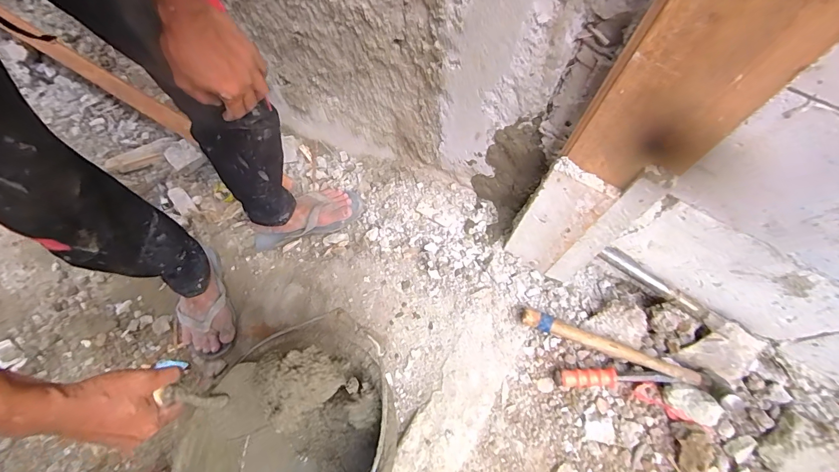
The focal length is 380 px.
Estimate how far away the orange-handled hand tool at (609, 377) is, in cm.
65.6
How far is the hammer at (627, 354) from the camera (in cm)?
64.6
